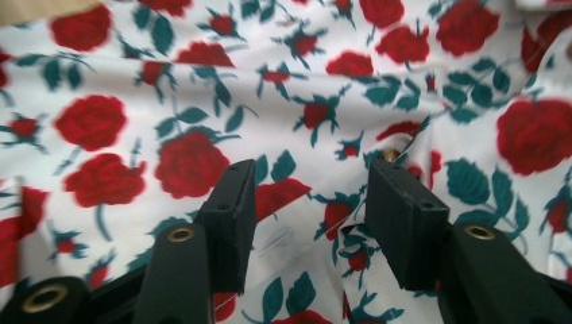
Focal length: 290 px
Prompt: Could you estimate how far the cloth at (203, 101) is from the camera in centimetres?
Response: It's 14.8 centimetres away.

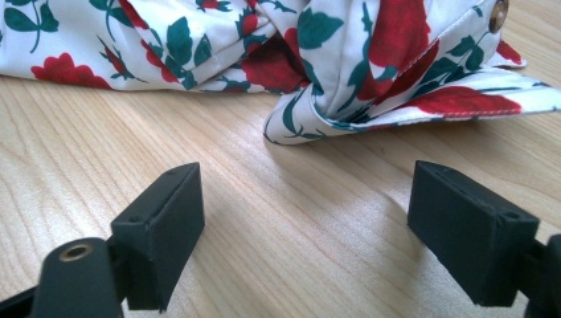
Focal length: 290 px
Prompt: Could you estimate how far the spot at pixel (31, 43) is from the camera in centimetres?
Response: It's 12.7 centimetres away.

